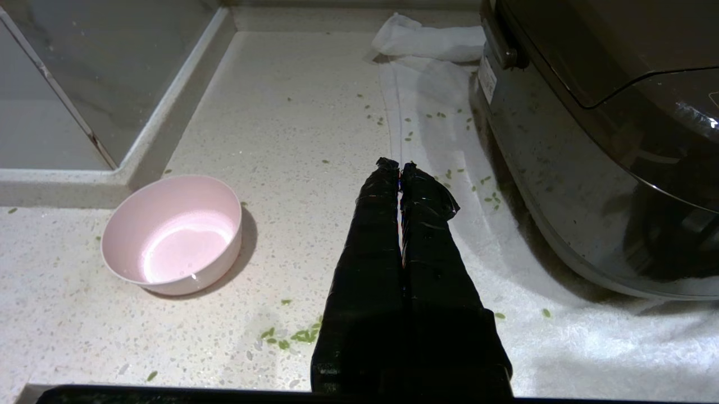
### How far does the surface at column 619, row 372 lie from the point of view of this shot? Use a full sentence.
Looking through the camera, the surface at column 619, row 372 is about 27.4 cm away.

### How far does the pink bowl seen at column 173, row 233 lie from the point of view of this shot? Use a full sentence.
Looking through the camera, the pink bowl seen at column 173, row 233 is about 34.4 cm away.

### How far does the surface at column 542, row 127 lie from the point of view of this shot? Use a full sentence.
Looking through the camera, the surface at column 542, row 127 is about 29.0 cm away.

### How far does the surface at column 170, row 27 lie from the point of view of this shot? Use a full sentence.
Looking through the camera, the surface at column 170, row 27 is about 41.0 cm away.

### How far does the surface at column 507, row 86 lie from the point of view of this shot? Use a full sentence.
Looking through the camera, the surface at column 507, row 86 is about 33.9 cm away.

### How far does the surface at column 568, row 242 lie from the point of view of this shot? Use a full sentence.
Looking through the camera, the surface at column 568, row 242 is about 28.4 cm away.

